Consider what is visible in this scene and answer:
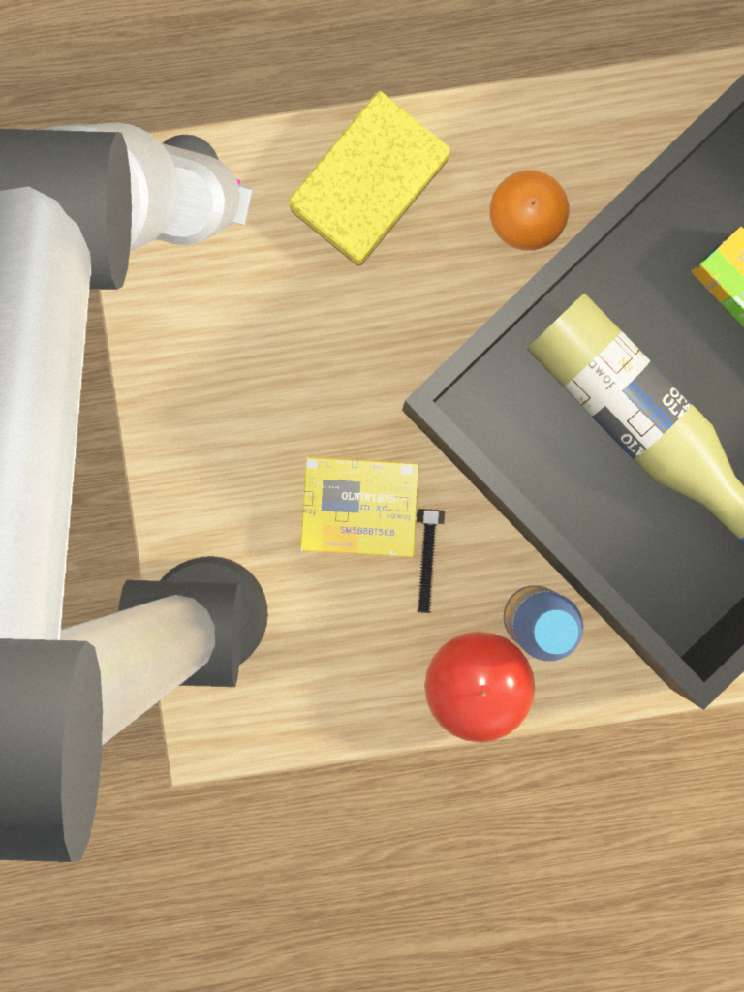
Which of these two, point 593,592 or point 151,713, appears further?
point 151,713

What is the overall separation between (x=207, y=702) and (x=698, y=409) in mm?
442

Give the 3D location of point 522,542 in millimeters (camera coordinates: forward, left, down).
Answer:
(1208, -117, 36)

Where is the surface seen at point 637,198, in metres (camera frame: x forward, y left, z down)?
(1.089, -0.185, -0.208)

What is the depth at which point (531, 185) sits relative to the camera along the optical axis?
3.792 feet

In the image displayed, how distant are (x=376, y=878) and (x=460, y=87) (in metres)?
1.037

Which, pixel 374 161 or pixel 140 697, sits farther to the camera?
pixel 374 161

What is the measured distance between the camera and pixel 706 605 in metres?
1.204

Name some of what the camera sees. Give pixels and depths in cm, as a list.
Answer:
- bottle (543, 623): 106.4 cm
- box (359, 507): 118.0 cm

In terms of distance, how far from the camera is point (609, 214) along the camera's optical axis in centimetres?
108.9

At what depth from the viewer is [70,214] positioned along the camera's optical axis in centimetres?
64.1

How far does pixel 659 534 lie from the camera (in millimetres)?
1204

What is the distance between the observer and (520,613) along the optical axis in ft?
3.621

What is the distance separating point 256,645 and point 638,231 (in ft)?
1.421

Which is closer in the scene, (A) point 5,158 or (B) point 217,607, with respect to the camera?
(A) point 5,158

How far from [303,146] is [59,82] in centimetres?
79.5

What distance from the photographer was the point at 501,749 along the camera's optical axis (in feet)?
6.205

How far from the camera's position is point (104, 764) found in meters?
1.892
